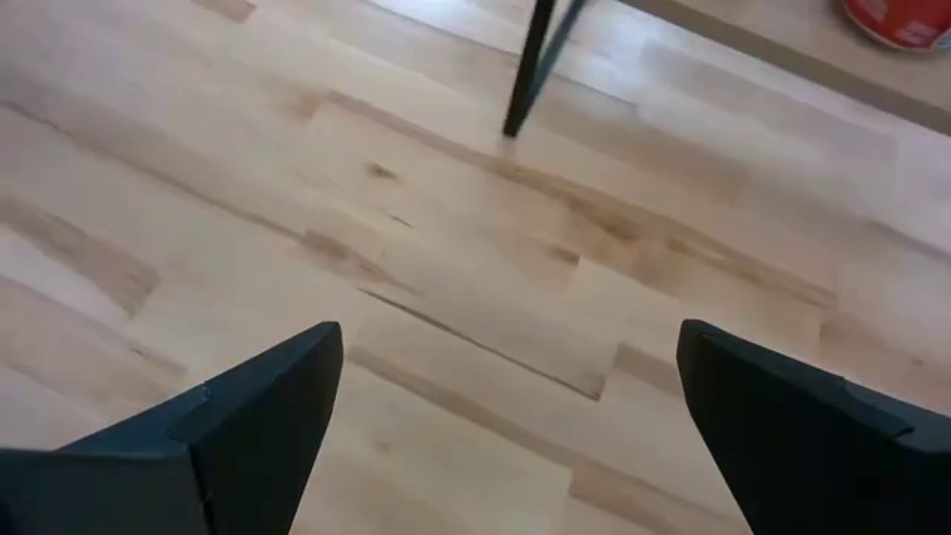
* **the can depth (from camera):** 213 millimeters.
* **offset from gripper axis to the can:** 182 millimeters to the right; 82 millimeters up.
